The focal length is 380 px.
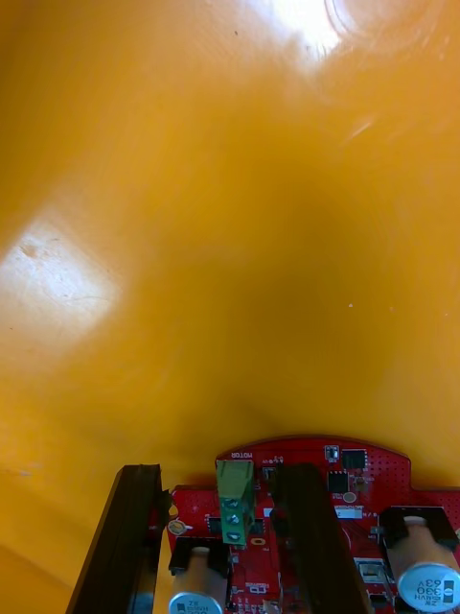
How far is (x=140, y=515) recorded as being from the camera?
8.2 centimetres

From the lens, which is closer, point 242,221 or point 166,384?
point 242,221

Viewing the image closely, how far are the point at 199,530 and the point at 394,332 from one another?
0.083 metres

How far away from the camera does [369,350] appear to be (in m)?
0.090

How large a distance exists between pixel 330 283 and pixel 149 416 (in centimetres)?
6.3

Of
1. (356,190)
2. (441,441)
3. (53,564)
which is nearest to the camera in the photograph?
(356,190)

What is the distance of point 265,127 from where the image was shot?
0.240 ft

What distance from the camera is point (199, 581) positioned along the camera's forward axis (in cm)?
10.5

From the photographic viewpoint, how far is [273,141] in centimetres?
7.4

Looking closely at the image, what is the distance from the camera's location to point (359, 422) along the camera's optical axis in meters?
0.100

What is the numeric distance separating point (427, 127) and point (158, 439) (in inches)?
4.04

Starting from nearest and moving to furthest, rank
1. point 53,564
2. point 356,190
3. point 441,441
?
point 356,190, point 441,441, point 53,564

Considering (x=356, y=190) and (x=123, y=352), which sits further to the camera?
(x=123, y=352)

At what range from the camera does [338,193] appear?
77 millimetres

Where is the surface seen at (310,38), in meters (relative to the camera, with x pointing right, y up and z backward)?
(0.016, 0.046, -0.066)

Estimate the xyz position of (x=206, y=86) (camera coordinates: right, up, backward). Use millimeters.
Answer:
(-3, 40, -72)

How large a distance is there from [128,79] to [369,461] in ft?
0.354

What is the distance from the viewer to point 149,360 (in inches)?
3.93

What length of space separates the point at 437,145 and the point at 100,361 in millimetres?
93

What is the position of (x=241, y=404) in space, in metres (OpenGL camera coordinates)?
(0.006, -0.029, -0.102)

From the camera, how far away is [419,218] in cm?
7.6

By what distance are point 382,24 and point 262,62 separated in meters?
0.021

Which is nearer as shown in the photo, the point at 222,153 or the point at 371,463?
the point at 222,153
